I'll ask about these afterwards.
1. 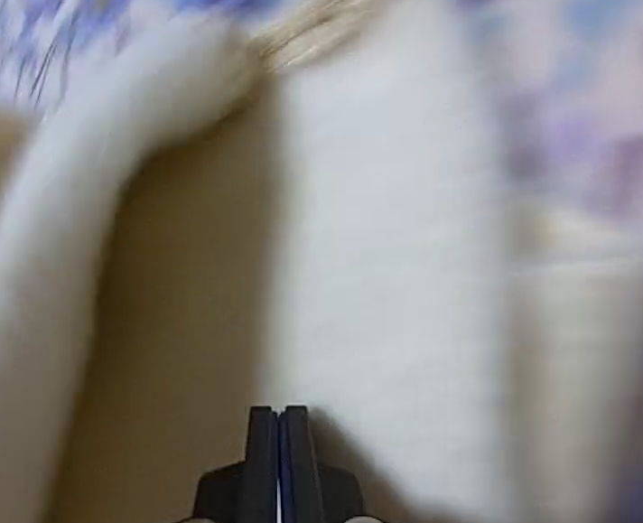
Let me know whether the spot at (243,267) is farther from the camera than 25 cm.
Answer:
no
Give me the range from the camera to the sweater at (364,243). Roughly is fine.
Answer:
Roughly 14 cm from the viewpoint.
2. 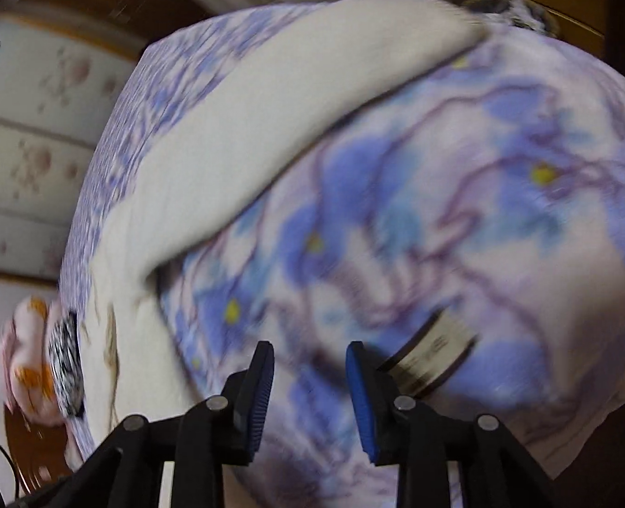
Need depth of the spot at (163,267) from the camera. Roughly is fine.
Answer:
Roughly 26 cm from the viewpoint.
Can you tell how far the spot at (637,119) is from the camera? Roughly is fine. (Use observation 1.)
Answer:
Estimated at 11 cm.
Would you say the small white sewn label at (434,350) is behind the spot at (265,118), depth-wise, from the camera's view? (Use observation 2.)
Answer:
no
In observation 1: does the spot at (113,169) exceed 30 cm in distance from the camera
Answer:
no
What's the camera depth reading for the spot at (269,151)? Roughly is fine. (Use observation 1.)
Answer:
About 16 cm.
